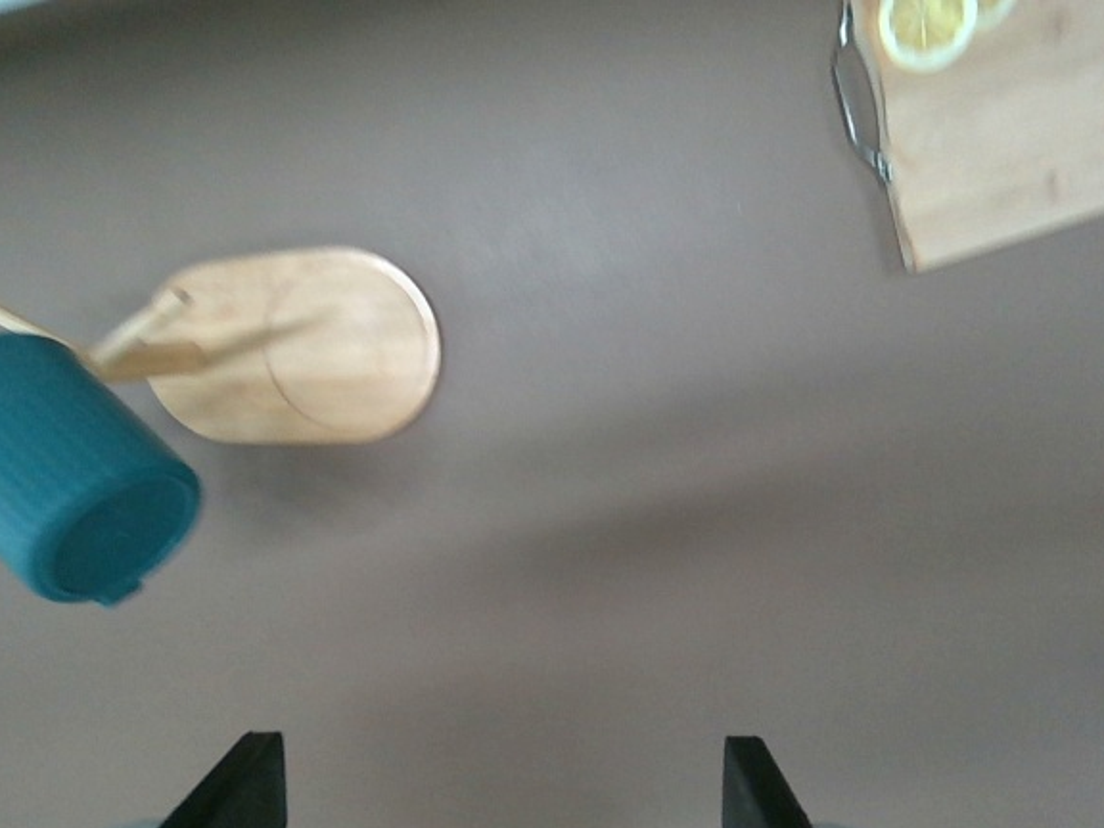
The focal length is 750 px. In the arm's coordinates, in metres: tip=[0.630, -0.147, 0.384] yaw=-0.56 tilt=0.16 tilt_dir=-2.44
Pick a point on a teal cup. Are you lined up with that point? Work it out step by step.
Teal cup: pixel (64, 483)
Where the gripper would land: (565, 425)
Gap right in the picture ~ -0.195 m
Gap up in the picture ~ 0.025 m (measured parallel to the ground, though from here the point appears below the landing spot)
Picture right, in the arm's axes = (cos(yaw), sin(yaw)) = (cos(-0.56), sin(-0.56)) = (0.847, -0.531)
Picture up, in the arm's axes = (-sin(yaw), cos(yaw)) = (0.531, 0.847)
Move = gap right * picture right + gap up * picture up = -0.195 * (0.847, -0.531) + 0.025 * (0.531, 0.847) = (-0.152, 0.125) m
Goal = tip + move = (0.630, -0.147) + (-0.152, 0.125) = (0.478, -0.022) m
Distance to move = sqrt((-0.152)**2 + 0.125**2) = 0.197 m
Lined up (within 0.02 m)? 0.197 >= 0.02, so no
